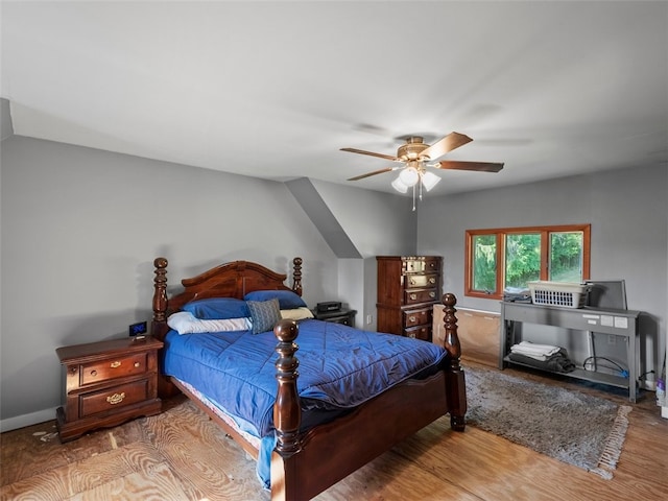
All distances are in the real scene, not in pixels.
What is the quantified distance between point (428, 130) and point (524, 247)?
111 inches

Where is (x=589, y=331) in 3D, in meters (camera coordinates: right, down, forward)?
(2.73, 0.86, 3.65)

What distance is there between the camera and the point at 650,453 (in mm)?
2398

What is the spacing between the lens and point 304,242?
15.4 feet

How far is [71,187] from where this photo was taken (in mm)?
2965

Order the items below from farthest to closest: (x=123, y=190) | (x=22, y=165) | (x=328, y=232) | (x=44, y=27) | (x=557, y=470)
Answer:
1. (x=328, y=232)
2. (x=123, y=190)
3. (x=22, y=165)
4. (x=557, y=470)
5. (x=44, y=27)

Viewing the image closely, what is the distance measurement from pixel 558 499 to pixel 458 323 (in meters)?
2.77

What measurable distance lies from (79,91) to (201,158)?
4.53 feet

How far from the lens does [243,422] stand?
2.01 m

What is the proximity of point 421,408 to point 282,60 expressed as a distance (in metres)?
2.35

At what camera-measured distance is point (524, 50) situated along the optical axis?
5.02ft

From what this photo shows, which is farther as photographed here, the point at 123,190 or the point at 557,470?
the point at 123,190

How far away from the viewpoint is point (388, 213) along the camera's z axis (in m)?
5.16

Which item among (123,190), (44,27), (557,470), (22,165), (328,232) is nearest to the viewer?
(44,27)

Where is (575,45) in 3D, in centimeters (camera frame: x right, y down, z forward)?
(106, -90, 149)

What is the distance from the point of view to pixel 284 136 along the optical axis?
2.68 m

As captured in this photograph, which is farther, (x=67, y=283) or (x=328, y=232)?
(x=328, y=232)

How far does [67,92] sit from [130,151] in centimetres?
123

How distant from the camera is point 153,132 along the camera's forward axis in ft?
8.57

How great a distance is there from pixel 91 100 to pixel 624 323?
4.77 meters

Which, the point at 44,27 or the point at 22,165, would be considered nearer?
the point at 44,27

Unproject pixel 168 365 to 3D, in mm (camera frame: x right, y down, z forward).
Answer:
(-1480, 1032, 3053)

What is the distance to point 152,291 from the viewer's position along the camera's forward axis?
3393 mm
